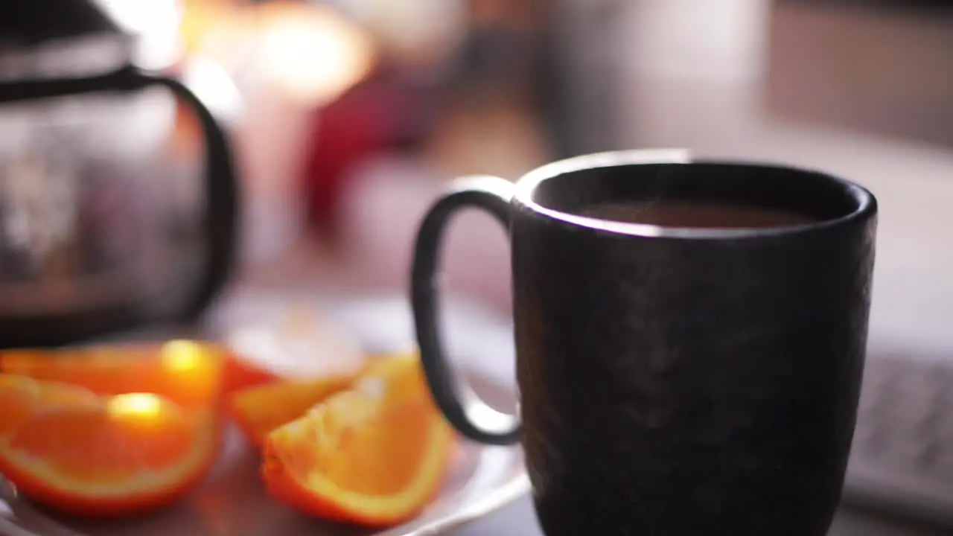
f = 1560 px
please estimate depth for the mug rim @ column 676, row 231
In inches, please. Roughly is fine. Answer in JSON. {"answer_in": 14}
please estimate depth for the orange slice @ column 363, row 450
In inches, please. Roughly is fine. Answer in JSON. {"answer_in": 17}
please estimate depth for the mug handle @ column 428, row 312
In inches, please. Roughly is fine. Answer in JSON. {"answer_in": 16}
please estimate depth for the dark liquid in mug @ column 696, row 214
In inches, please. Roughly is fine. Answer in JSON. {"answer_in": 16}
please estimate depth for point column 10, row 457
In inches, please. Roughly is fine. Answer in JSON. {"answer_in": 16}
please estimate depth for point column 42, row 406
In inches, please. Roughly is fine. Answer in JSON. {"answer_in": 16}
